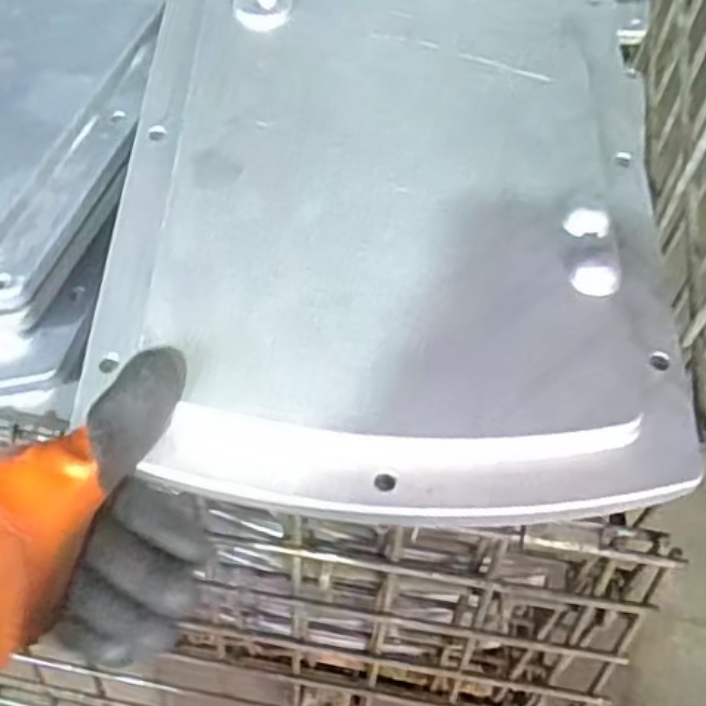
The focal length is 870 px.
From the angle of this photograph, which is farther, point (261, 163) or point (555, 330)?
point (261, 163)

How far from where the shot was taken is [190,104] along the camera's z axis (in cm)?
46.9

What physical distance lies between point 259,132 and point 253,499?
20.3 centimetres

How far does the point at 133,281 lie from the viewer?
40.3 cm

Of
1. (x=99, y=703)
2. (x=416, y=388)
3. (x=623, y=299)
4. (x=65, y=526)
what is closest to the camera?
(x=65, y=526)

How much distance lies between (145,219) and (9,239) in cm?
7.5

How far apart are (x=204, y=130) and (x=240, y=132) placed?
0.019 m

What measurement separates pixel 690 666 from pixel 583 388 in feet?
2.282

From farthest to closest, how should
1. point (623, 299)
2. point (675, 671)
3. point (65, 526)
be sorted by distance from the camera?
1. point (675, 671)
2. point (623, 299)
3. point (65, 526)

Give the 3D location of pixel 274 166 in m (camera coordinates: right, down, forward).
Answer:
(-0.040, -0.093, 0.439)

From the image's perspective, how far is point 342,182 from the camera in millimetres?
434

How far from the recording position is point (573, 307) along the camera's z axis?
405mm

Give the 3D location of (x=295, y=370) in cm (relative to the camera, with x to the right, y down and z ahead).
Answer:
(-2.5, 0.8, 37.4)

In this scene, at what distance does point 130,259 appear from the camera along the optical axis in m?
0.412

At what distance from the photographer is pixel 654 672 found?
0.933 meters

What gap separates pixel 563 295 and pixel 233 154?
6.99 inches

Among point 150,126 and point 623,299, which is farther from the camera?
point 150,126

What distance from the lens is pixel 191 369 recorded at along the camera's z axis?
37.4cm

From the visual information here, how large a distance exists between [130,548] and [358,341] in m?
0.132

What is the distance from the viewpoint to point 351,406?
0.368 m

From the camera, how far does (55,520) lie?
0.319 metres

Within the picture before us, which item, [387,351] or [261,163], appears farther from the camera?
[261,163]

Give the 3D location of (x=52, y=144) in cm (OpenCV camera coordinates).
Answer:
(-16.7, -11.6, 48.0)
